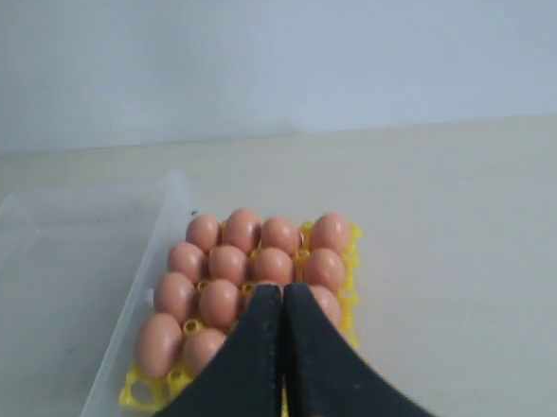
What depth would a depth sensor at the camera report for the surface at <52, 23>?
approx. 628 millimeters
What depth would a depth sensor at the camera report for the surface at <18, 97>?
approx. 723 millimeters
What depth would a depth sensor at the camera report for the surface at <59, 254>?
approx. 612 millimeters
What depth would a depth sensor at the camera report for the surface at <231, 178>?
approx. 683 millimeters
What depth would a depth sensor at the camera report for the surface at <314, 127>?
approx. 729 millimeters
What depth would a depth sensor at the camera report for the surface at <362, 322>?
approx. 485 millimeters
From this vantage point, how far off is the surface at <400, 378>?
approx. 439 millimeters
how far between the surface at <314, 127> and the surface at <59, 254>
approx. 408 millimeters
